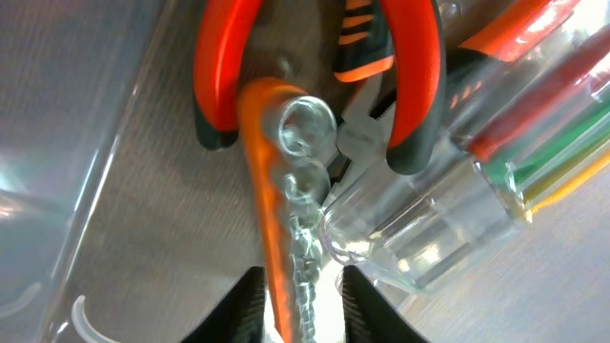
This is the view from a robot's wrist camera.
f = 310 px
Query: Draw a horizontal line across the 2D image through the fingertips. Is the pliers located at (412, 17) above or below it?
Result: The pliers located at (412, 17) appears above the fingertips in the 2D image.
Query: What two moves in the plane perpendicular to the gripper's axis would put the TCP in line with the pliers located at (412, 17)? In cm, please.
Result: It's 2.4 cm to the right and 7.3 cm up.
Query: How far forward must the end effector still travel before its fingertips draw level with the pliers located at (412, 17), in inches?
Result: Still 0.2 in.
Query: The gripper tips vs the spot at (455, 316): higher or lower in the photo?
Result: In the photo, the gripper tips appear higher than the spot at (455, 316).
